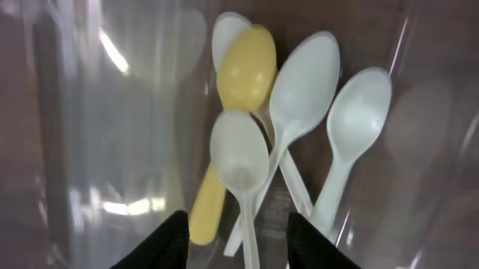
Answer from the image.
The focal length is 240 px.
**Question:** In this image, is the white plastic spoon @ (307,81) less than 15 centimeters from the tips of the fingers?
[A] Yes [B] No
**Answer:** A

**Question:** how far ahead of the gripper tips is the yellow spoon @ (247,73) along its axis
[A] 22.9 centimeters [B] 13.2 centimeters [C] 7.6 centimeters
**Answer:** C

**Question:** How far left or right of the fingertips is the yellow spoon @ (247,73) in centimetres?
**Answer:** right 0.6 centimeters

**Question:** Measure how far the yellow spoon @ (247,73) sits above or below the gripper's centerline in the wrist view.
[A] down 4.3 centimeters [B] up 4.3 centimeters
**Answer:** B

